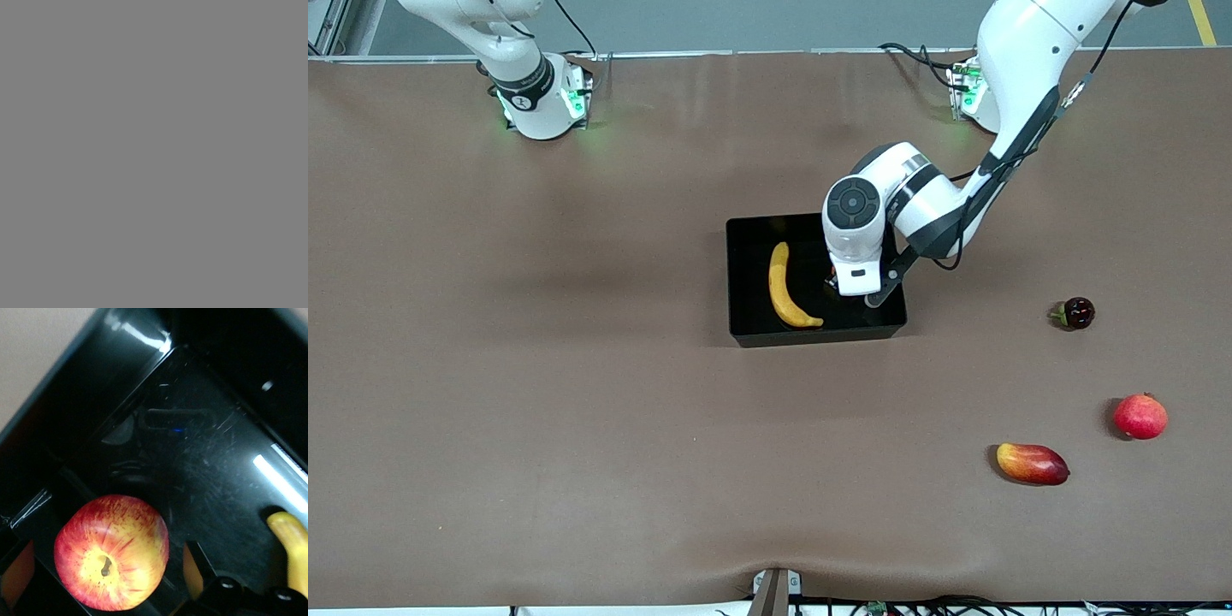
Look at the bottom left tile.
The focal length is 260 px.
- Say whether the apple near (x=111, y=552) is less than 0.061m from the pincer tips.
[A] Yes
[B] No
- A
